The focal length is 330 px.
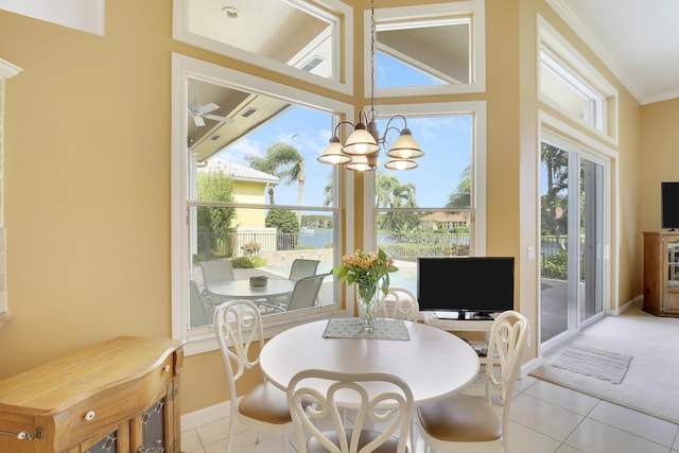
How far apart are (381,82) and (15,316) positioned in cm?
301

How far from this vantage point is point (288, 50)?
107 inches

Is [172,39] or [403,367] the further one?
[172,39]

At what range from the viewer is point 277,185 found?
106 inches

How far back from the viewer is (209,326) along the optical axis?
2355 millimetres

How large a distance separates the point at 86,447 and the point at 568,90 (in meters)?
5.42

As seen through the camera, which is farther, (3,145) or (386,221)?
(386,221)

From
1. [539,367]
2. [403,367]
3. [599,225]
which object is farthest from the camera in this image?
[599,225]

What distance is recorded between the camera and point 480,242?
289 centimetres

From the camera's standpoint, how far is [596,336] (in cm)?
407

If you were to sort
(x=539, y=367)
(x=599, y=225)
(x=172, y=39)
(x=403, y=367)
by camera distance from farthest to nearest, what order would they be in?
(x=599, y=225), (x=539, y=367), (x=172, y=39), (x=403, y=367)

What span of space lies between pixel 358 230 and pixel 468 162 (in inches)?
46.9

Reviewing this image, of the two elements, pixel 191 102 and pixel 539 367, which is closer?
pixel 191 102

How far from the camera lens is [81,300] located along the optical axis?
6.00 feet

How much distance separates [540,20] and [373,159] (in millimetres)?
2613

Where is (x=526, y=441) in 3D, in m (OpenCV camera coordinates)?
(1.20, 1.38, 2.09)

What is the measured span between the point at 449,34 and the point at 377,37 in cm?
68

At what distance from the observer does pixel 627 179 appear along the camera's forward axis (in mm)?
5262

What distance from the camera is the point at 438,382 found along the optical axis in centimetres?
134

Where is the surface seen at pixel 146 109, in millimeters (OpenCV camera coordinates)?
(-1204, -730, 2035)

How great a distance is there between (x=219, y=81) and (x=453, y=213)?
7.24 feet

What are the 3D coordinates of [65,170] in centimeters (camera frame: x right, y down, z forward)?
(-150, -31, 178)

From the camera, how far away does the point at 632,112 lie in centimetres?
545
